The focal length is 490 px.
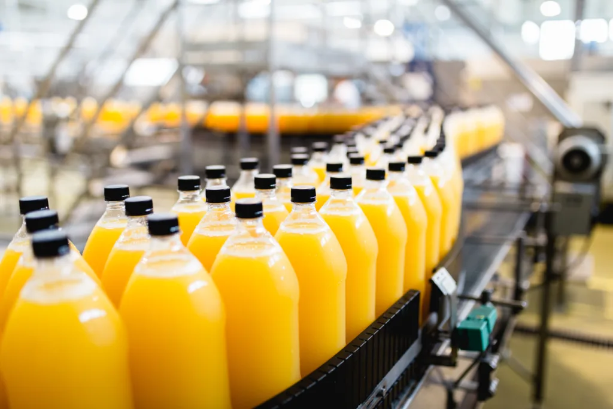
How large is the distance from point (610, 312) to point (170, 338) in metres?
4.19

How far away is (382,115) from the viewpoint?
3418mm

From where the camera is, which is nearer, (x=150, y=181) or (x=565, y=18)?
(x=150, y=181)

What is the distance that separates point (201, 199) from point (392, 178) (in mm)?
414

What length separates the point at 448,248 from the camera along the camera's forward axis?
1352 mm

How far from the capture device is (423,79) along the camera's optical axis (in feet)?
18.8

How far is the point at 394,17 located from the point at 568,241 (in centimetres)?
233

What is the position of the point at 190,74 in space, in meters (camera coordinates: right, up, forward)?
(-0.76, 0.85, 3.23)

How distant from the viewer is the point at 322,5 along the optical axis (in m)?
4.03

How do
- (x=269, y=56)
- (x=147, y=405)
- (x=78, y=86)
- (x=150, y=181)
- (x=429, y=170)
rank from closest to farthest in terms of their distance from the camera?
(x=147, y=405) < (x=429, y=170) < (x=269, y=56) < (x=150, y=181) < (x=78, y=86)

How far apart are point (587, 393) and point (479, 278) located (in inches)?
70.2

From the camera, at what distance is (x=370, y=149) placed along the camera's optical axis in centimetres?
161

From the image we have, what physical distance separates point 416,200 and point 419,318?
0.26m

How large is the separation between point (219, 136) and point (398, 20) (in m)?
2.07

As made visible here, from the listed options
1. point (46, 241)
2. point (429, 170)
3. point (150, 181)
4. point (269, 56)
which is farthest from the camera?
point (150, 181)

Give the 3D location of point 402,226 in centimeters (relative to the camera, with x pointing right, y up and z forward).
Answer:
(19, -4, 97)

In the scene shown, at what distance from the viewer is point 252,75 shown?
2867 mm

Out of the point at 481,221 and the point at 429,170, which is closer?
the point at 429,170

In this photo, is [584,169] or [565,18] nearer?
[584,169]

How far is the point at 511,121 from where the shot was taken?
3994 mm

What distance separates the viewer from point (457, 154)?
87.5 inches

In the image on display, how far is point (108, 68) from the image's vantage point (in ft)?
26.2

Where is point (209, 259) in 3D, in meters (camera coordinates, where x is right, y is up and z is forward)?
(-0.15, -0.08, 0.76)
